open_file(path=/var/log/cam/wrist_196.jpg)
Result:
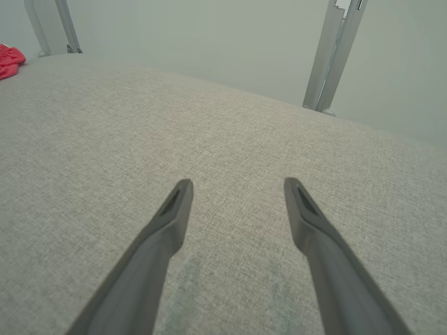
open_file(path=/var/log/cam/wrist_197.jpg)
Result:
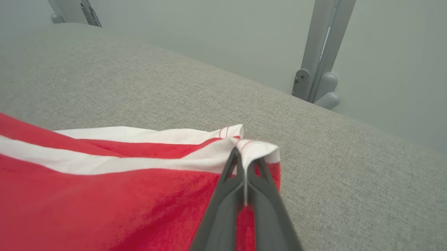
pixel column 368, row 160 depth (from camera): 14.3 centimetres.
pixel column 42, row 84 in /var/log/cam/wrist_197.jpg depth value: 24.3 centimetres.
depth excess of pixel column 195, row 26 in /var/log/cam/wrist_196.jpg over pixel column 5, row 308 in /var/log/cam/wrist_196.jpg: 48.0 centimetres.
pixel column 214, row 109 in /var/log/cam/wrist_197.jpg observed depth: 19.1 centimetres.
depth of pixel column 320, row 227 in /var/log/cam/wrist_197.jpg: 11.5 centimetres.
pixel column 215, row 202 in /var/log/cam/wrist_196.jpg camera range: 17.1 centimetres.
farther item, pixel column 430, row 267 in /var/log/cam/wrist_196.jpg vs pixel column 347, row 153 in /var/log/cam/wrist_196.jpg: Pixel column 347, row 153 in /var/log/cam/wrist_196.jpg.
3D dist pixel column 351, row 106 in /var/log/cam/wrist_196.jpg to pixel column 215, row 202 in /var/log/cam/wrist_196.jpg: 53.1 centimetres.
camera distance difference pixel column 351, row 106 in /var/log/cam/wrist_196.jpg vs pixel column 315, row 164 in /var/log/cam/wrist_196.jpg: 34.8 centimetres.
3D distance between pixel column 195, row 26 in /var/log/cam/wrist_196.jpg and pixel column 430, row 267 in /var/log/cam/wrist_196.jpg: 66.7 centimetres.
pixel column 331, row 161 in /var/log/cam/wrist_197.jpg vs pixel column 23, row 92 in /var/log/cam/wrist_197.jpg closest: Pixel column 331, row 161 in /var/log/cam/wrist_197.jpg.
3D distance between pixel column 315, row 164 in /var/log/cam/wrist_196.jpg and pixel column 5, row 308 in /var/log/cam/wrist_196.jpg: 23.2 centimetres.
